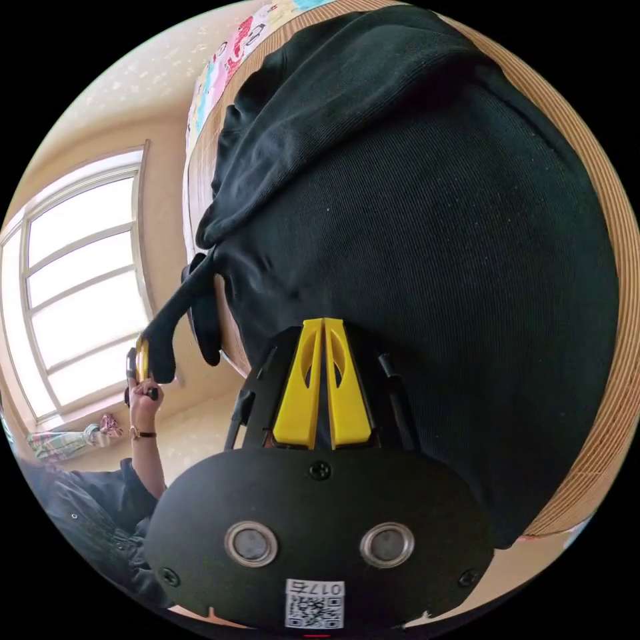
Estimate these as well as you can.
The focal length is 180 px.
What distance separates the spot at (364, 318) from the camera? A rough figure will do. Answer: approx. 12 cm
What's the distance from my viewpoint to the spot at (359, 246)? A rough figure will do. Answer: approx. 11 cm
Give me the direct distance from the spot at (359, 246) to the spot at (364, 318). A rough figure will do. Answer: approx. 5 cm
